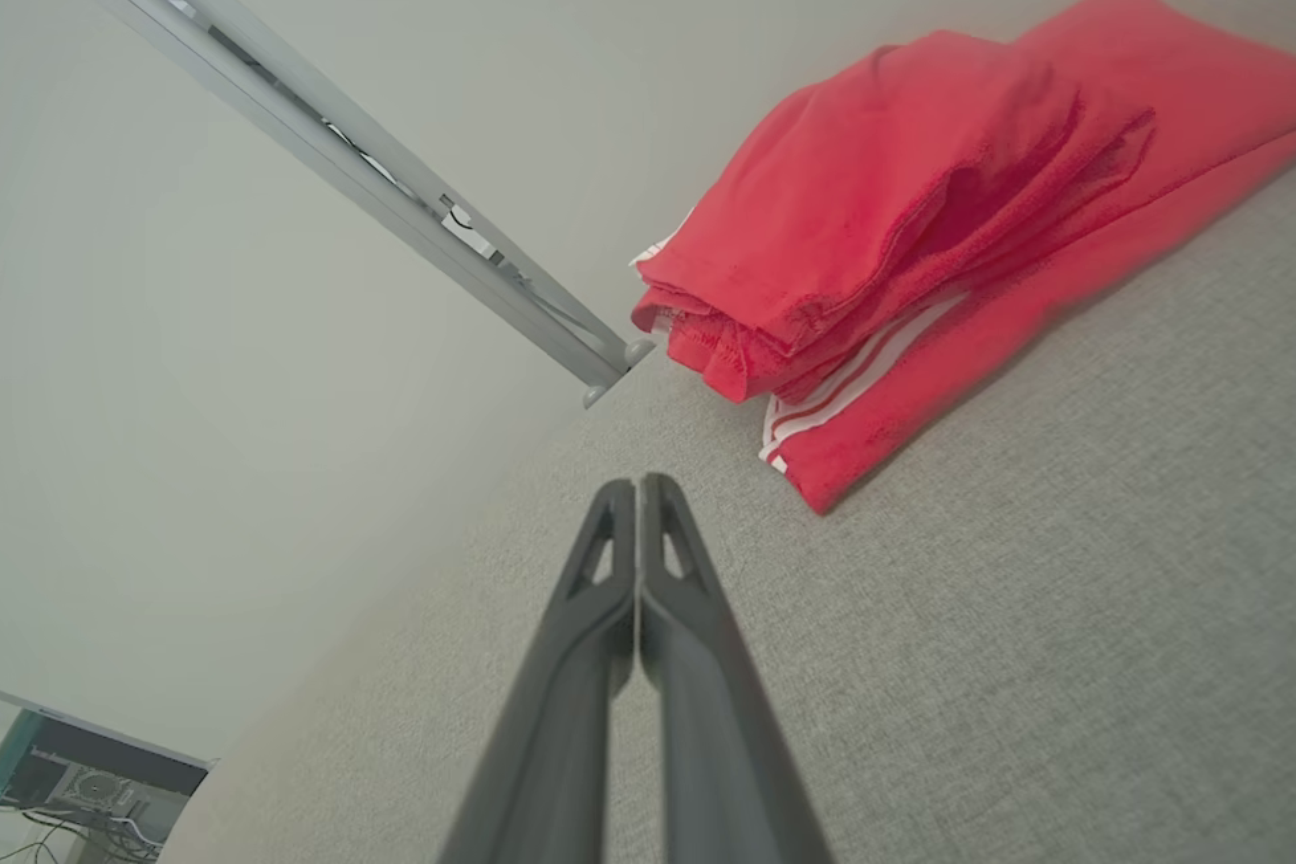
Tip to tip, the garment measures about 22.6 centimetres.
